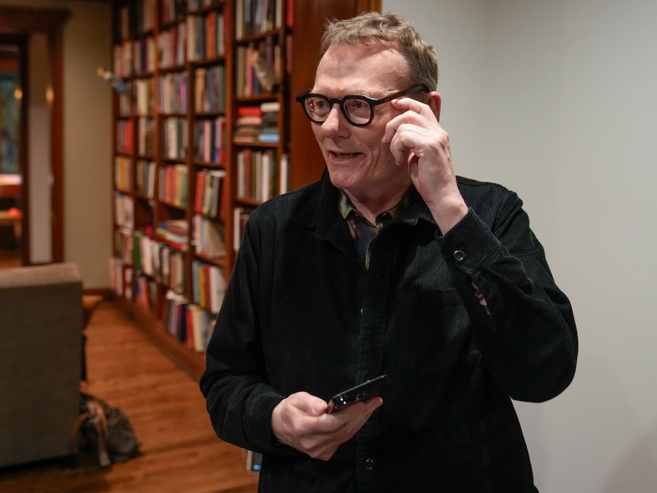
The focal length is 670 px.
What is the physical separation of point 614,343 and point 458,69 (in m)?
1.05

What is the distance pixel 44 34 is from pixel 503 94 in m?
5.26

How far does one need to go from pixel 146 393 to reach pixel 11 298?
4.73ft

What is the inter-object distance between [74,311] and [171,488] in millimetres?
889

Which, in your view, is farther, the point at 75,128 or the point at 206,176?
the point at 75,128

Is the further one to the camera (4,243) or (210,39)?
(4,243)

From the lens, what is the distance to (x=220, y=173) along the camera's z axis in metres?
4.03

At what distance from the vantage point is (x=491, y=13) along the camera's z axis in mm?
2360

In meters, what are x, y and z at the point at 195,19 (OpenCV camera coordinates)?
(-0.83, -1.41, 4.14)

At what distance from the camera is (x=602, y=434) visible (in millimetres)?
2024

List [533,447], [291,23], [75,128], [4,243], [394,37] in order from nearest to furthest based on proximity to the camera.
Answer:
[394,37] < [533,447] < [291,23] < [75,128] < [4,243]

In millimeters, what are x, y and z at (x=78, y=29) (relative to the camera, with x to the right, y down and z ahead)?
(-2230, -1933, 5911)

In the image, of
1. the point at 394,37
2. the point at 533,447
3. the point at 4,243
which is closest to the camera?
the point at 394,37

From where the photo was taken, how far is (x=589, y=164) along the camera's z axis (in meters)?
2.02

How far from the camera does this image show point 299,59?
2945 mm

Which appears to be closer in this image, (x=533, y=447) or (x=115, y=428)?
(x=533, y=447)

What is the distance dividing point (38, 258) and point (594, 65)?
5.65 m

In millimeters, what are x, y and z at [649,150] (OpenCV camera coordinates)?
(876, -262, 1845)

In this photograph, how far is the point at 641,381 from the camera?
1.90 metres

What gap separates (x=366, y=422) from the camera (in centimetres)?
113

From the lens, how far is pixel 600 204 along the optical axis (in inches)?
78.6

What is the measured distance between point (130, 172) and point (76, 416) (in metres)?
2.91

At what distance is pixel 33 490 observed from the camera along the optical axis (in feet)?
9.41
